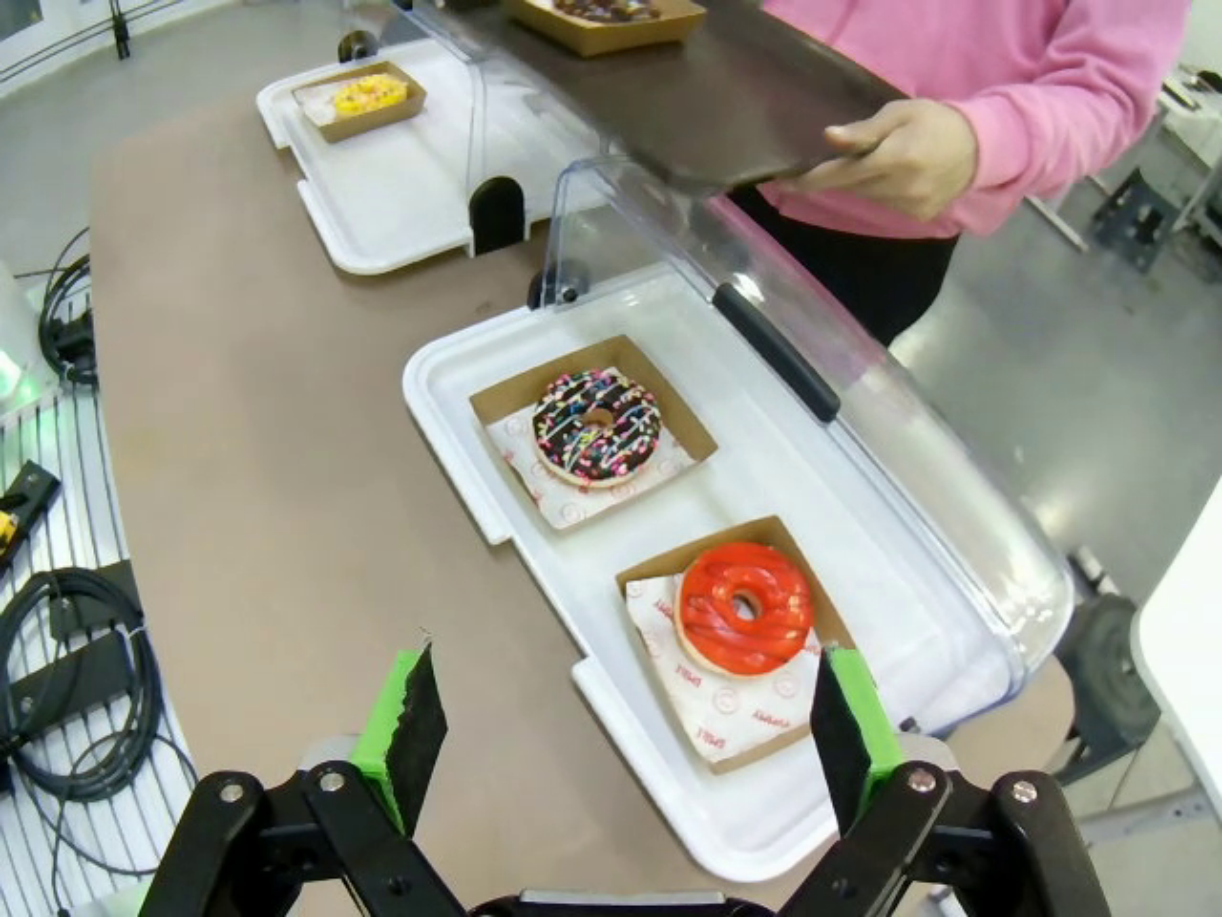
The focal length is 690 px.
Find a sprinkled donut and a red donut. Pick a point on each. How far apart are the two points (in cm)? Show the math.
Sprinkled donut: at (596, 419), depth ≈ 49.9 cm
Red donut: at (749, 639), depth ≈ 42.7 cm
Difference across the image ≈ 17.5 cm
Depth difference = 49.9 − 42.7 = 7.2 cm
Distance = √(difference across the image² + depth difference²) = √(17.5² + 7.2²) = 18.9 cm
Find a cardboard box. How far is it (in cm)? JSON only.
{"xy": [770, 533], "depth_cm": 47.4}
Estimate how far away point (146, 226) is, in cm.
61.5
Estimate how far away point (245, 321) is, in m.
0.559
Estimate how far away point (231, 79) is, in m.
2.187
